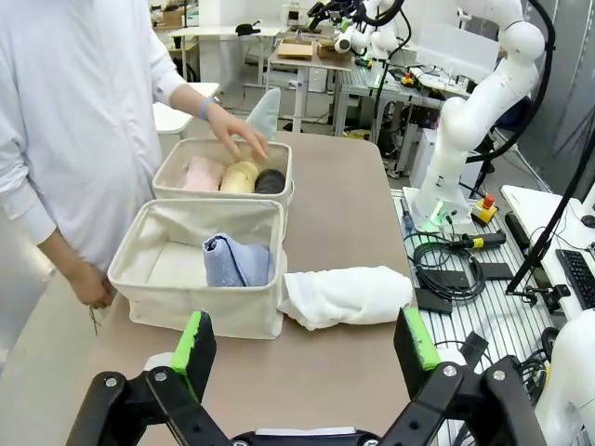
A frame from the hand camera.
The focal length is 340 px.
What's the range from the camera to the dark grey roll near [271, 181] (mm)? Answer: 759 mm.
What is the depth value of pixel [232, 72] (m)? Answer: 3.762 m.
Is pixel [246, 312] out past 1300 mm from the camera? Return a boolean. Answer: False
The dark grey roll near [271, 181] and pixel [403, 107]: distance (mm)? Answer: 2190 mm.
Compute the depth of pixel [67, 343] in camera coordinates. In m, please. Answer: 1.324 m.
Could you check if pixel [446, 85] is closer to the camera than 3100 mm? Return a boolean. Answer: True
